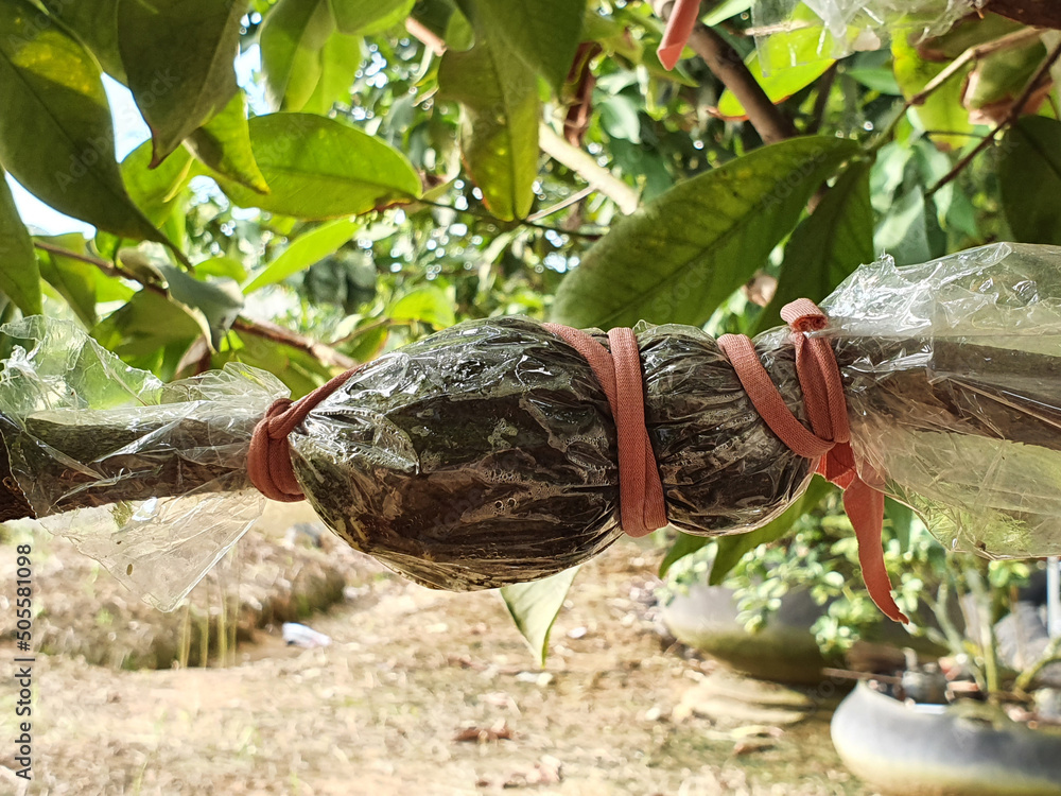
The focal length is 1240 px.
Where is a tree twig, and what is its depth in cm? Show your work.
Position in the image: (240, 324)
Edges: (36, 241), (354, 362)
Size in pixels = sqrt((354 - 36)**2 + (362 - 241)**2) = 340 px
True size ~ 15.0 cm
Depth = focal length * true size / size in pixels = 1240 * 15.0 / 340 = 54.7 cm
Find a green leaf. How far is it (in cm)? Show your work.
Position in the image: (697, 239)
Edges: (559, 322), (852, 141)
Size in pixels = sqrt((852 - 559)**2 + (322 - 141)**2) = 344 px
True size ~ 11.6 cm
Depth = focal length * true size / size in pixels = 1240 * 11.6 / 344 = 41.8 cm
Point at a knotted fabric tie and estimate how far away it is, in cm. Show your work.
Position in the image: (823, 432)
Edges: (782, 311), (903, 620)
Size in pixels = sqrt((903 - 782)**2 + (620 - 311)**2) = 332 px
True size ~ 8.4 cm
Depth = focal length * true size / size in pixels = 1240 * 8.4 / 332 = 31.4 cm
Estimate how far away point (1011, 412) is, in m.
0.305
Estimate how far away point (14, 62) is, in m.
0.375
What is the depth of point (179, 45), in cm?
34.2
